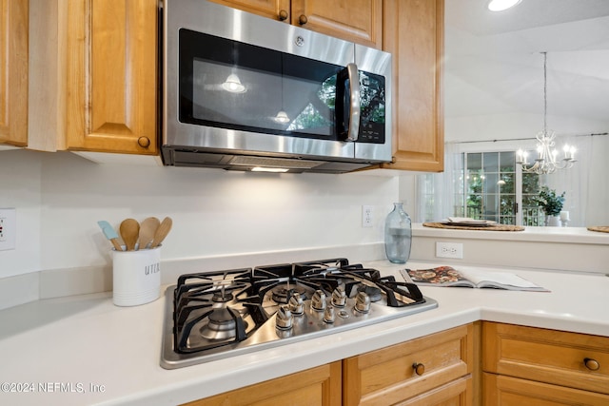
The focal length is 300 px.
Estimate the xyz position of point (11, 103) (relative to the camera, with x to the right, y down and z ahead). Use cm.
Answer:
(-66, -22, 68)

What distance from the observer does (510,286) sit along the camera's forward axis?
1125 millimetres

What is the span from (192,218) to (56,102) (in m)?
0.56

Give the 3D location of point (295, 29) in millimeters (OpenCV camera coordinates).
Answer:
(-29, -566, 985)

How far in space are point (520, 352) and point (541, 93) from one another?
4613 millimetres

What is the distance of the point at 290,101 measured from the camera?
0.97m

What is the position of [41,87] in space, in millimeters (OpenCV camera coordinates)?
(-665, -291, 765)

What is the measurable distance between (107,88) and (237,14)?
424 millimetres

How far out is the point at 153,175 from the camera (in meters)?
1.14

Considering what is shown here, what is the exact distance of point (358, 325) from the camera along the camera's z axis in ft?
2.54

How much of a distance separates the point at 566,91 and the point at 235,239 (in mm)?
4881

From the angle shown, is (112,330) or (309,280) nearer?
(112,330)

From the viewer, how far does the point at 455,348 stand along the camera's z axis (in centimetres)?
91

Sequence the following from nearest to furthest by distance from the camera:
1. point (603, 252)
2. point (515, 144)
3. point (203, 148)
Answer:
1. point (203, 148)
2. point (603, 252)
3. point (515, 144)

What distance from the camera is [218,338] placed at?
2.27ft

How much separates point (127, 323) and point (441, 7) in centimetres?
169

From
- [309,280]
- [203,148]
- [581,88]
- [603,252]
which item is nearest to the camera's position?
[203,148]

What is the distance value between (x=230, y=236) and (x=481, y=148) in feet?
17.8

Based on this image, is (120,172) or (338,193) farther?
(338,193)

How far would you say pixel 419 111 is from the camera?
1.27m

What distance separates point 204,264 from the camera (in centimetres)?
120

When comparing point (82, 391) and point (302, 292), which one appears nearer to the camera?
point (82, 391)

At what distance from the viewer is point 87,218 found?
41.0 inches
